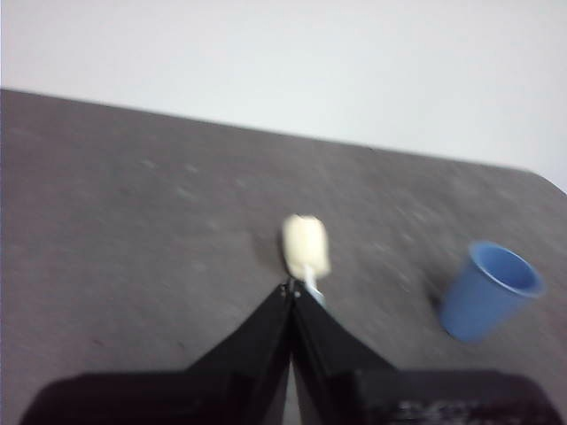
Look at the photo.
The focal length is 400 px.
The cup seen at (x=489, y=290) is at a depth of 43.4 cm.
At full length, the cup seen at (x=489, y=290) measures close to 12.2 cm.
